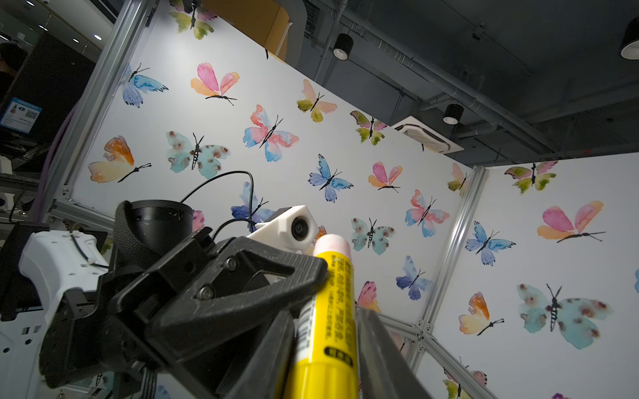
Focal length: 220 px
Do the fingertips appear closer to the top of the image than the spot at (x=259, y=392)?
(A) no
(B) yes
(B)
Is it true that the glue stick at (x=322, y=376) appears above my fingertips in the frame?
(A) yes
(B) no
(B)
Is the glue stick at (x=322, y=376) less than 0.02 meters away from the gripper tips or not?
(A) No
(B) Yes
(A)
